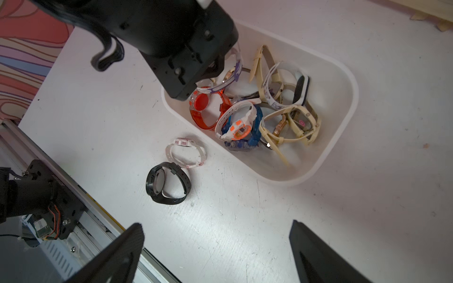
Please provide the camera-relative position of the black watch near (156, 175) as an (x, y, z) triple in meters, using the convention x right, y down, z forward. [-0.102, 0.051, 0.252]
